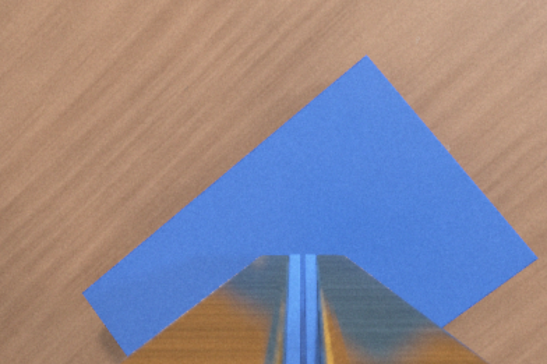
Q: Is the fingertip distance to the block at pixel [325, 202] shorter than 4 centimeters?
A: Yes
